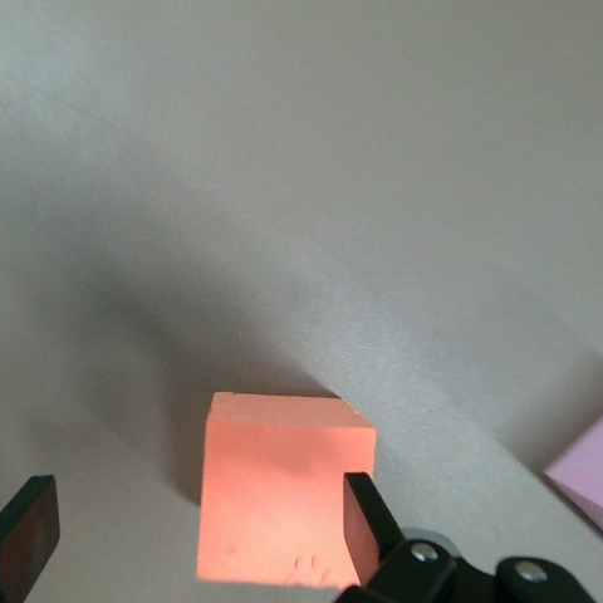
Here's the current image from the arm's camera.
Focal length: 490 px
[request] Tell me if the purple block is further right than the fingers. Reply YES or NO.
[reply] YES
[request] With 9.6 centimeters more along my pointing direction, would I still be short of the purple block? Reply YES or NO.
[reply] NO
